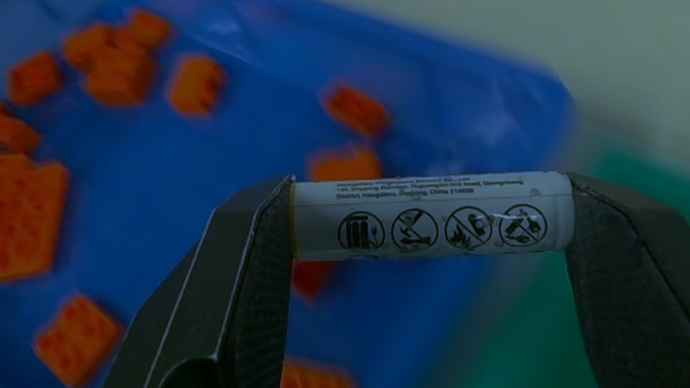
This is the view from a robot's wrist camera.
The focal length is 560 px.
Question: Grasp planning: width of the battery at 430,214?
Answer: 0.5 in

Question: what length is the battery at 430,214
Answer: 1.9 in

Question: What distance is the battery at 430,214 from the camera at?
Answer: 3.7 in

